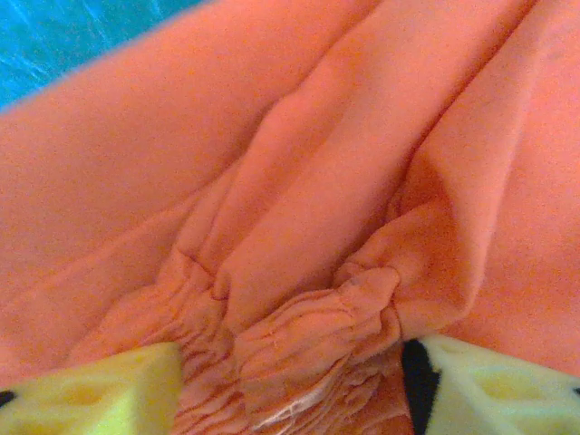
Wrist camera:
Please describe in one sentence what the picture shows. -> The picture shows a close view of orange fabric with a gathered section between two pale yellow gripper fingers, with a blue surface visible in the upper left corner.
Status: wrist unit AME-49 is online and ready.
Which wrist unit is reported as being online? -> The wrist unit reported as online is AME-49.
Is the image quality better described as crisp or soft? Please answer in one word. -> Soft
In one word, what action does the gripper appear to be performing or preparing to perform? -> Grasping
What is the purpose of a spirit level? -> Checking whether a surface is level
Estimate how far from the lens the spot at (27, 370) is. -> In camera coordinates, the spot at (27, 370) has a depth of 10.1 centimetres.
